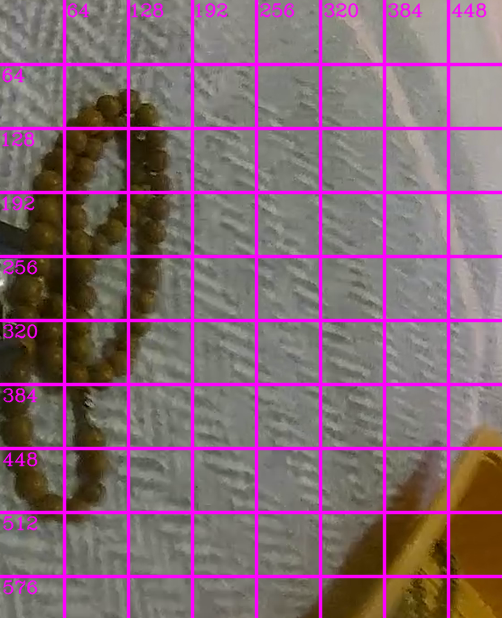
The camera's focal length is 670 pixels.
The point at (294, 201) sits 267 millimeters from the camera.
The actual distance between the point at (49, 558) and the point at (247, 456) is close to 85 millimeters.
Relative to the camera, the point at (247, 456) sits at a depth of 235 millimeters.
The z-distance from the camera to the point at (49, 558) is 171 millimeters.
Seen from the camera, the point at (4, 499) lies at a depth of 162 millimeters.
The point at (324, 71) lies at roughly 295 millimeters from the camera.
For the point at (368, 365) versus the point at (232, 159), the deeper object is the point at (368, 365).
